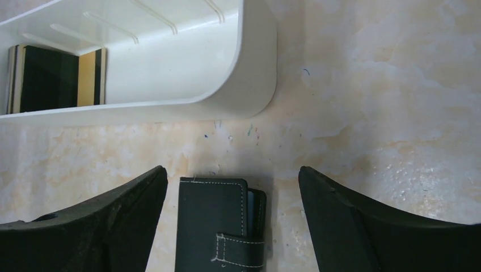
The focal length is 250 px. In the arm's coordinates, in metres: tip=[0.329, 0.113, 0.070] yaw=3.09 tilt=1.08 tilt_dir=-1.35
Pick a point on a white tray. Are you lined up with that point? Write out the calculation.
White tray: pixel (193, 47)
Going straight down, the gripper lands at: (266, 172)
Gap right in the image ≈ -0.070 m
Gap up in the image ≈ 0.120 m
Image right, in the arm's axes = (cos(yaw), sin(yaw)) = (cos(3.09), sin(3.09)) = (-0.999, 0.052)
Image up, in the arm's axes = (-sin(yaw), cos(yaw)) = (-0.052, -0.999)
Move = gap right * image right + gap up * image up = -0.070 * (-0.999, 0.052) + 0.120 * (-0.052, -0.999) = (0.064, -0.124) m
Goal = tip + move = (0.329, 0.113) + (0.064, -0.124) = (0.393, -0.011) m
Distance to move = sqrt(0.064^2 + (-0.124)^2) = 0.140 m
Lined up (within 0.02 m)? 0.140 >= 0.02, so no
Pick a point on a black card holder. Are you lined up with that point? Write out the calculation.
Black card holder: pixel (221, 222)
Going straight down, the gripper lands at: (266, 172)
Gap right in the image ≈ -0.031 m
Gap up in the image ≈ -0.039 m
Image right, in the arm's axes = (cos(yaw), sin(yaw)) = (cos(3.09), sin(3.09)) = (-0.999, 0.052)
Image up, in the arm's axes = (-sin(yaw), cos(yaw)) = (-0.052, -0.999)
Move = gap right * image right + gap up * image up = -0.031 * (-0.999, 0.052) + (-0.039) * (-0.052, -0.999) = (0.033, 0.037) m
Goal = tip + move = (0.329, 0.113) + (0.033, 0.037) = (0.362, 0.150) m
Distance to move = sqrt(0.033^2 + 0.037^2) = 0.050 m
Lined up (within 0.02 m)? 0.050 >= 0.02, so no
